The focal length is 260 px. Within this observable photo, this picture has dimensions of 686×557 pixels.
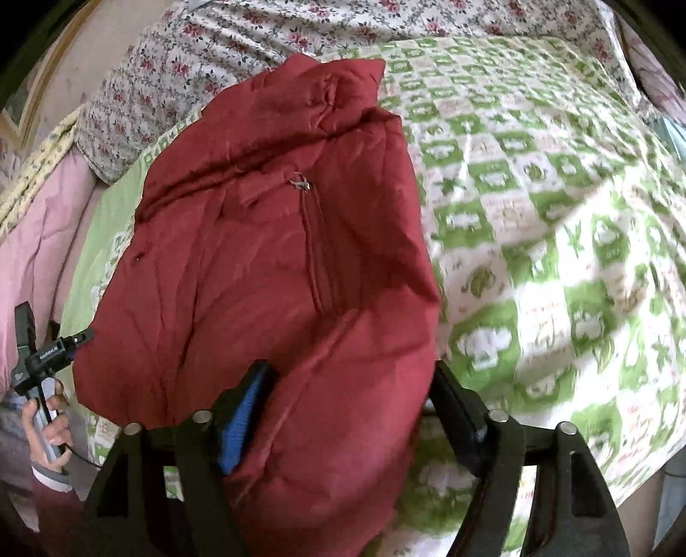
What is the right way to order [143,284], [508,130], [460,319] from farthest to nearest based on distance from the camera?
1. [143,284]
2. [508,130]
3. [460,319]

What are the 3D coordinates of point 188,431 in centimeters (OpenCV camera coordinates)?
(-4.9, 4.3, 6.2)

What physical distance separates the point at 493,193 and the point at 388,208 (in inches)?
4.00

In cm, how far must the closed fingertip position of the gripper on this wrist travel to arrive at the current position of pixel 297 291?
5.6

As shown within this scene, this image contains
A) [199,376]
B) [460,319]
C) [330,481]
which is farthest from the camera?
[199,376]

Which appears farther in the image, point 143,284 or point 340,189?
point 143,284

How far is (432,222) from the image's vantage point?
18.0 cm

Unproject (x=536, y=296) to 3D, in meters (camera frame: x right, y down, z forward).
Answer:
(0.102, 0.002, 0.116)

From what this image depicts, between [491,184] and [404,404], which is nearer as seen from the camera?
[404,404]

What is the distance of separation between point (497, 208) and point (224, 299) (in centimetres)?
21.4

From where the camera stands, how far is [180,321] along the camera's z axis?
22.8 centimetres

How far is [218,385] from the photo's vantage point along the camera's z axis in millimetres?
149

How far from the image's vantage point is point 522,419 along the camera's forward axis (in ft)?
0.28

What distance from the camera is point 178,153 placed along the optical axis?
0.31 meters

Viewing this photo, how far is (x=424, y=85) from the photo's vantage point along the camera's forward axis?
28.6cm

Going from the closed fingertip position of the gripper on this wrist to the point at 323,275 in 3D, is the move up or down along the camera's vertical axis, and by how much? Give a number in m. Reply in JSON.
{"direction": "up", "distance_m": 0.047}

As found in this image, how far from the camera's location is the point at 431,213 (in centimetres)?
18.5

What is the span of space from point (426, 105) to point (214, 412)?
1.194 ft

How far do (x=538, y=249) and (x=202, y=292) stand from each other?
0.26 metres

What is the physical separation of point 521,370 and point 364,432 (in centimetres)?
8.7

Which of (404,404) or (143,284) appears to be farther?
(143,284)

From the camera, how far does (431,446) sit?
98mm

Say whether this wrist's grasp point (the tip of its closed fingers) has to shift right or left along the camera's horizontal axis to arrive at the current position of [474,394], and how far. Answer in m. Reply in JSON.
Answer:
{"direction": "right", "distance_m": 0.044}

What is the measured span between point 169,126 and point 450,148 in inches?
28.36

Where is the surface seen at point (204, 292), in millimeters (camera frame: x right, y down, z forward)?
(-126, 0, 209)

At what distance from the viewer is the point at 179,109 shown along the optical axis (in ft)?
1.44

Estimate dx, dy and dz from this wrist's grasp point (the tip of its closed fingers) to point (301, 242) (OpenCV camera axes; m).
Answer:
(-0.033, -0.072, 0.048)
